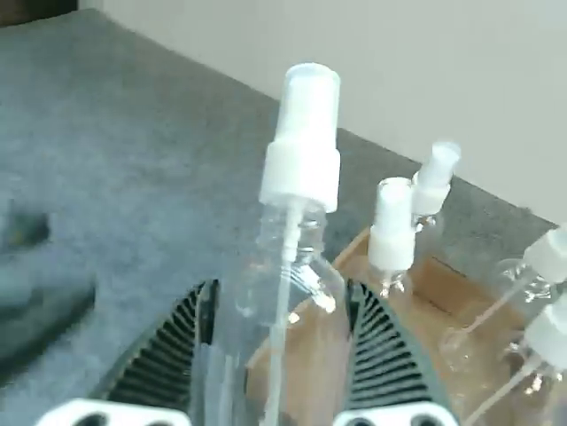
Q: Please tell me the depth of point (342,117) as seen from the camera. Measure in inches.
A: Depth: 18.6 inches.
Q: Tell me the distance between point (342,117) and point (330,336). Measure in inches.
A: They're about 15.6 inches apart.
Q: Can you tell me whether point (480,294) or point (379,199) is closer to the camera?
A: Point (379,199) is closest.
